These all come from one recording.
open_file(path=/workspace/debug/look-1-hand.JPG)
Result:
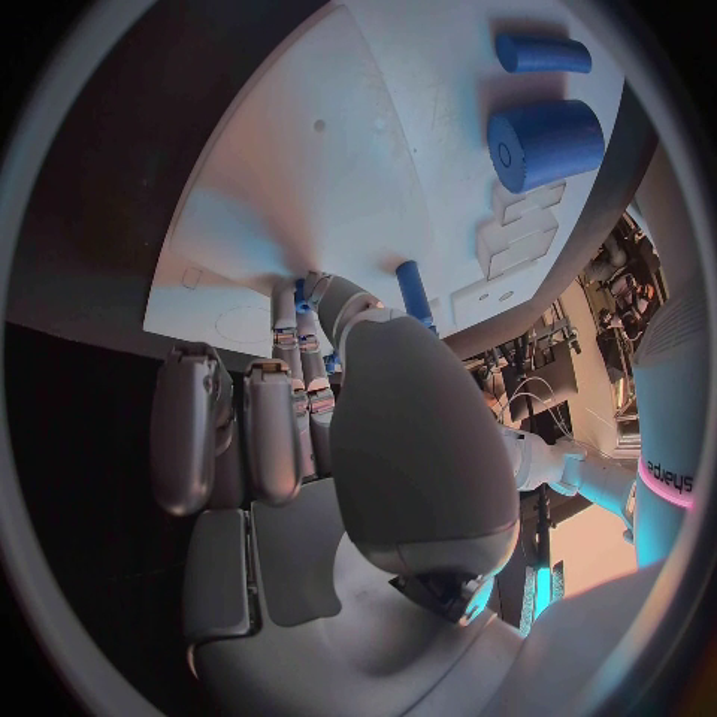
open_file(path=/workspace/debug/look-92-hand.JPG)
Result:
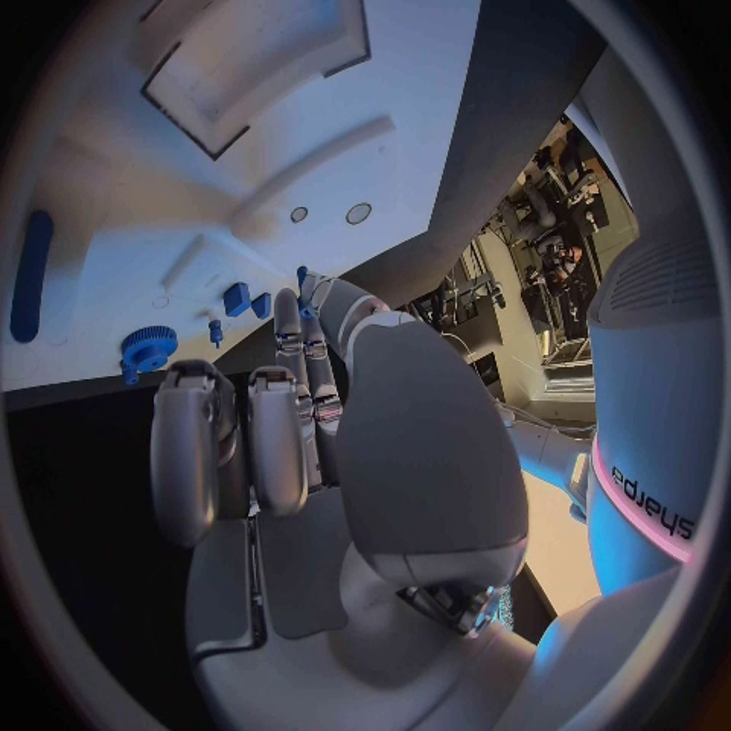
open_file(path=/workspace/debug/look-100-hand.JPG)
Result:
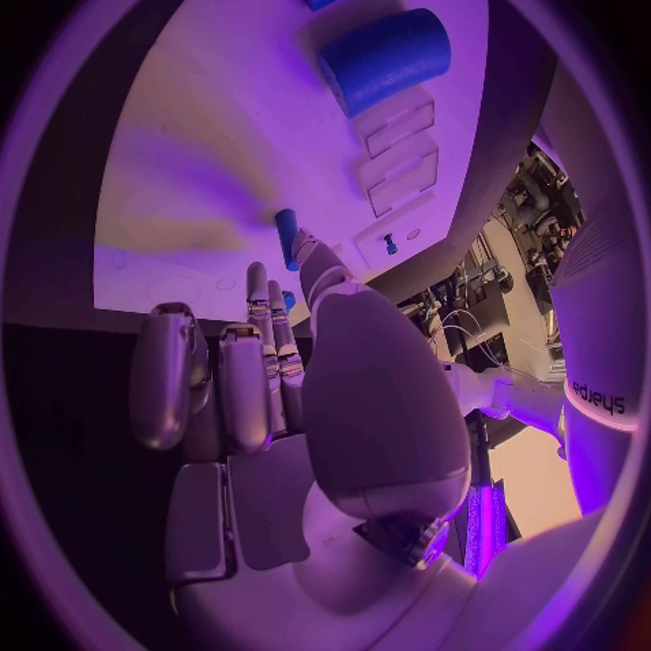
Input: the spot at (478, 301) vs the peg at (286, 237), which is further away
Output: the spot at (478, 301)
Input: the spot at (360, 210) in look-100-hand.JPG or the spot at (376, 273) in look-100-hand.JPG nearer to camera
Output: The spot at (360, 210) in look-100-hand.JPG sits closer.
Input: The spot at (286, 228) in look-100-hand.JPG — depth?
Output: The camera is 0.127 m from the spot at (286, 228) in look-100-hand.JPG.
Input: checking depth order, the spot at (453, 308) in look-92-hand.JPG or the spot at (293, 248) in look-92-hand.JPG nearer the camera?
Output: The spot at (293, 248) in look-92-hand.JPG is closest.
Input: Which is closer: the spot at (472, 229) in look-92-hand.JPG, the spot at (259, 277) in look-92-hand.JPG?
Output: I'd say the spot at (259, 277) in look-92-hand.JPG.
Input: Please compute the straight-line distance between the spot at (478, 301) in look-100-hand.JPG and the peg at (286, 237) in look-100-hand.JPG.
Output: It's about 1.680 m.
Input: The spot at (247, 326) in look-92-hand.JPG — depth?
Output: Roughly 0.253 m from the viewpoint.
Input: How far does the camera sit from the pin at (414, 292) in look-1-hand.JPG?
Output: 0.126 m.
